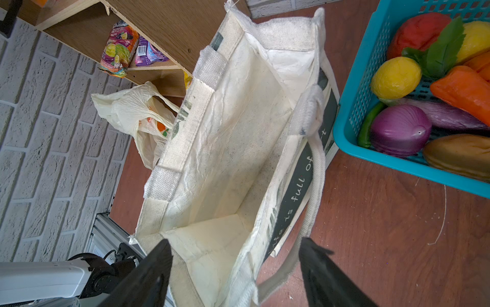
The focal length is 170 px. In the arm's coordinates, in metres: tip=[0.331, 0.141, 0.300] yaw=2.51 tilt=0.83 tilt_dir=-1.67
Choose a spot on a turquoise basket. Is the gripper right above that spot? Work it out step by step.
Turquoise basket: at (393, 12)
Where the gripper would land: (259, 232)
Error right in the image ≈ 0.164 m
Error up in the image ≈ 0.279 m
Image right, in the arm's axes = (cos(yaw), sin(yaw)) = (cos(2.51), sin(2.51)) = (-0.807, 0.590)
Image up, in the arm's axes = (-sin(yaw), cos(yaw)) = (-0.590, -0.807)
Move = error right × image right + error up × image up = 0.164 × (-0.807, 0.590) + 0.279 × (-0.590, -0.807) = (-0.297, -0.128) m
Target = tip + move = (0.331, 0.141) + (-0.297, -0.128) = (0.034, 0.013) m
Length of the move = √((-0.297)² + (-0.128)²) = 0.323 m
Lined up (within 0.02 m)? 0.323 ≥ 0.02, so no
